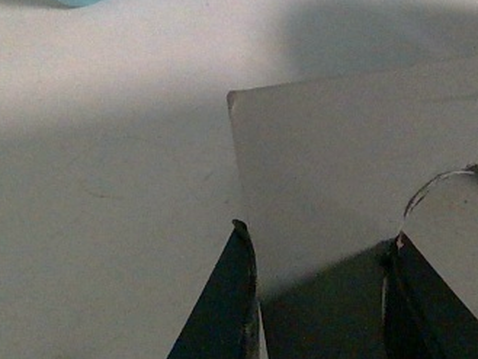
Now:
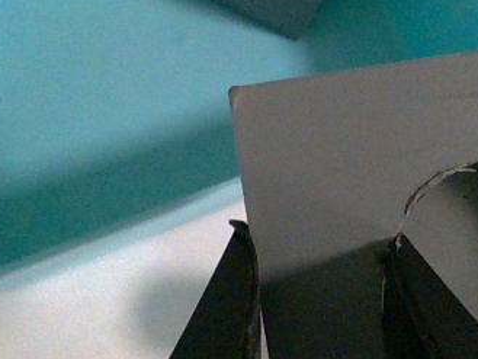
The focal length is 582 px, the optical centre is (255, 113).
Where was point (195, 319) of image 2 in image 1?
on the gripper
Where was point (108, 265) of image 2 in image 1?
out of view
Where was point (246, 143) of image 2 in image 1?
moved
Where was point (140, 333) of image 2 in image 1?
[287, 66]
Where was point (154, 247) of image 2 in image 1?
out of view
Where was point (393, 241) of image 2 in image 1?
on the gripper
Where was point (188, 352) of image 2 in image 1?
on the gripper
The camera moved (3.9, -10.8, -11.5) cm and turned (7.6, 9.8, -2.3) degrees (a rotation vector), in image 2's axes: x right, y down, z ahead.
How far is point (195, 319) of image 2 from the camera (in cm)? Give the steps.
In image 1: it moves with the camera, so can't triangulate
Depth ≈ 7.5 cm
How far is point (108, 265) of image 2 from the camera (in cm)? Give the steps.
In image 1: out of view, so can't triangulate
Depth ≈ 31.8 cm
